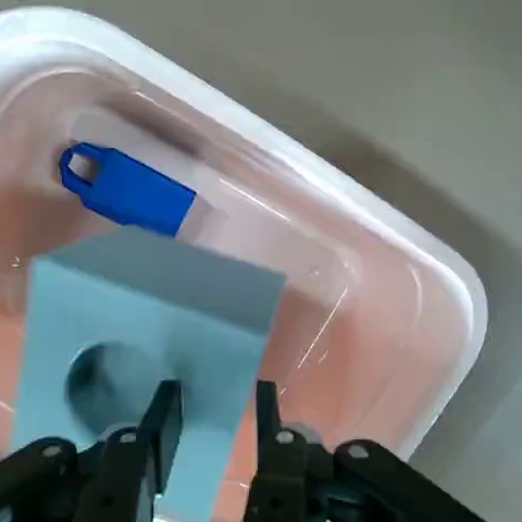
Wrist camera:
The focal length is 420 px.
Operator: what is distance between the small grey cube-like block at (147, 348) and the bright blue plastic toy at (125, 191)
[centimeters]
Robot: Best guess: 19.3 cm.
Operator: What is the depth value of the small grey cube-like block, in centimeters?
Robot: It's about 14.9 cm away.
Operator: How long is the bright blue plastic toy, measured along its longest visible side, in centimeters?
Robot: Around 10.2 cm, longest side.
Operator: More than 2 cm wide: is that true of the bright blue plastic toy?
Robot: yes
